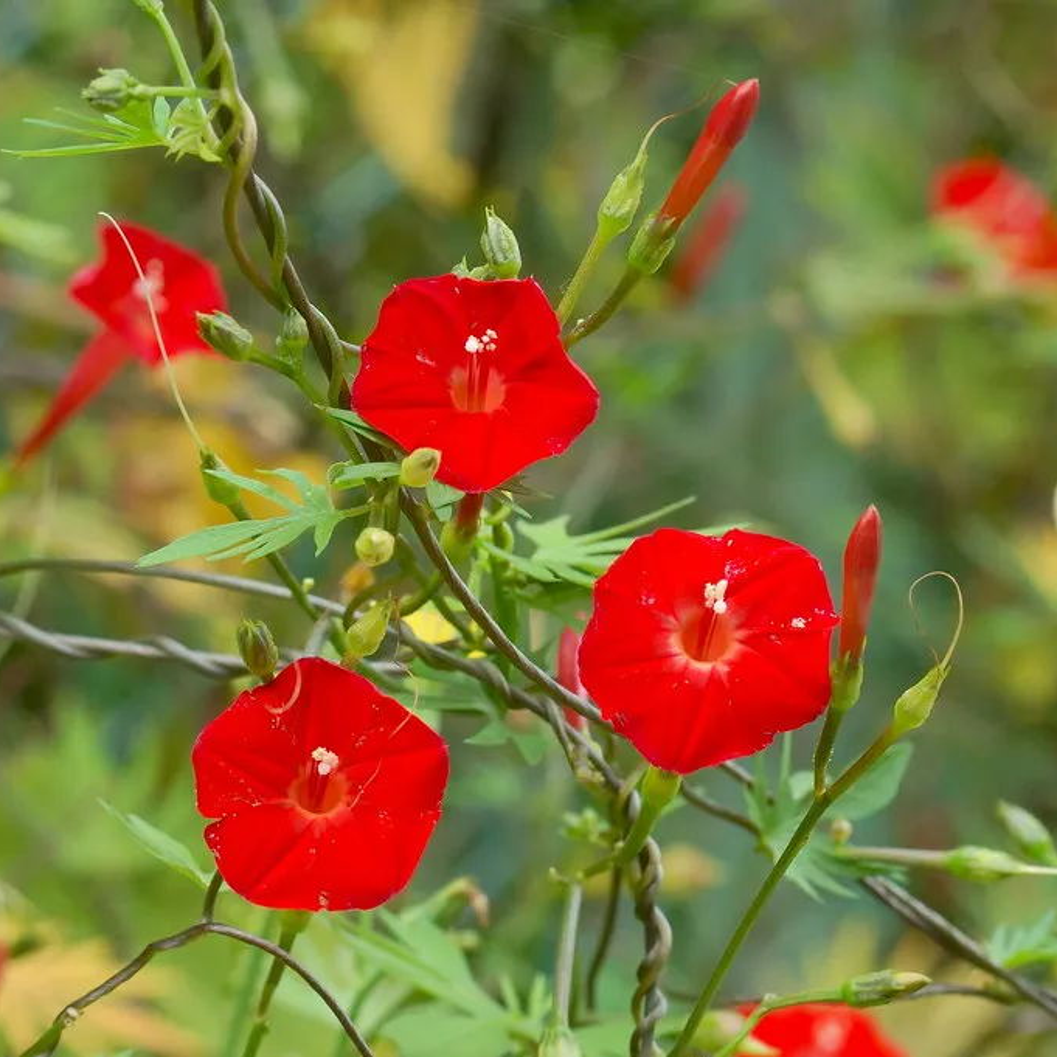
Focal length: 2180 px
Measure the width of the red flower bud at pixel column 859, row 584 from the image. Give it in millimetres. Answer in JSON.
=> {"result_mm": 3}
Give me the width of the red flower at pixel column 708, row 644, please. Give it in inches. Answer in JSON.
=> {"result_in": 1.0}
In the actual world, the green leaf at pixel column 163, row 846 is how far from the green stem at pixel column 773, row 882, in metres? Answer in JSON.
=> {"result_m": 0.063}
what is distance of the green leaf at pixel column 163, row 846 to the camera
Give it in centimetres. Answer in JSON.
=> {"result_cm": 22.7}
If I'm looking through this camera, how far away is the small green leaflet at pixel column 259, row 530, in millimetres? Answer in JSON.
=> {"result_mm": 216}
